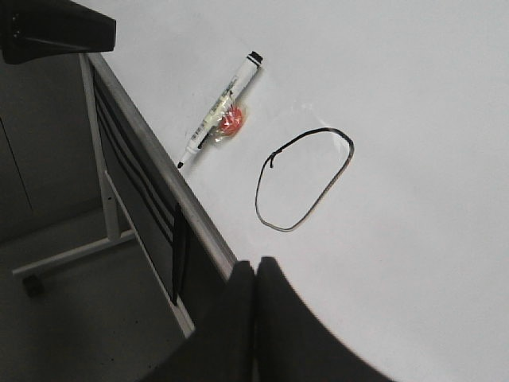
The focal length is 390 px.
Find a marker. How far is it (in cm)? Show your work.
Position in the image: (248, 69)
Opposite edges: (179, 168), (258, 55)
Span in the image = sqrt((258 - 179)^2 + (168 - 55)^2) = 138 px
Physical span: about 13.7 cm
Distance = focal length * physical span / span in the image = 390 * 13.7 / 138 = 38.7 cm
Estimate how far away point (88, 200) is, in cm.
133.8
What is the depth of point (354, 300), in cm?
28.7
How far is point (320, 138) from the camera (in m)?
0.330
